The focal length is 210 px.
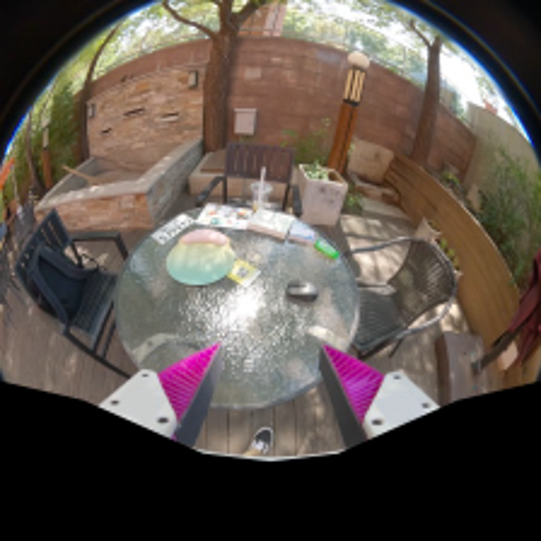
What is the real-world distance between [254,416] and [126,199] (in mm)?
2038

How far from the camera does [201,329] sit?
50.8 cm

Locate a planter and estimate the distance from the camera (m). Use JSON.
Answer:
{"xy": [315, 194], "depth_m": 1.913}

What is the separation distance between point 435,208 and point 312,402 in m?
2.789

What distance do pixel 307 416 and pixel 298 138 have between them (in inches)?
145.07

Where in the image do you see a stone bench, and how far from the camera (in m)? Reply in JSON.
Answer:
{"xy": [134, 184], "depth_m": 1.567}

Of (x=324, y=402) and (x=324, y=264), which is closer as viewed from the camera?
(x=324, y=264)

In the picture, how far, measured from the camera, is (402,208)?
2.879 metres

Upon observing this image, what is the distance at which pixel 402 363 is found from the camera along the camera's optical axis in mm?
1201

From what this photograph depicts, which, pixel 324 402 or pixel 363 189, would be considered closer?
pixel 324 402

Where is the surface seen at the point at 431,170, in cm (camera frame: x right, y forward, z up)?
(325.8, 294.6, 202.2)

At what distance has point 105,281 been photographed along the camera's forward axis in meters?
0.863

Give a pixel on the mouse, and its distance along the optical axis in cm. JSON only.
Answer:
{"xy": [303, 293], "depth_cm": 59.4}

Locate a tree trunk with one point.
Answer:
[223,85]

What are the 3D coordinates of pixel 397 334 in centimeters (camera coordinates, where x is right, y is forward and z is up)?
(50.2, 70.1, -25.7)

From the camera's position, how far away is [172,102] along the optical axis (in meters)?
2.200

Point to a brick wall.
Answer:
[291,85]

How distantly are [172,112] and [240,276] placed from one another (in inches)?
132.46

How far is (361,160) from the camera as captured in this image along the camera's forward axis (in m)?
3.068

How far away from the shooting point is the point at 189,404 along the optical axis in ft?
0.261

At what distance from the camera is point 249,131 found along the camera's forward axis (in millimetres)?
2811

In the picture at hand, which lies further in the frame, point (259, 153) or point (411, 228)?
point (411, 228)

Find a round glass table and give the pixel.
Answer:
(242, 339)
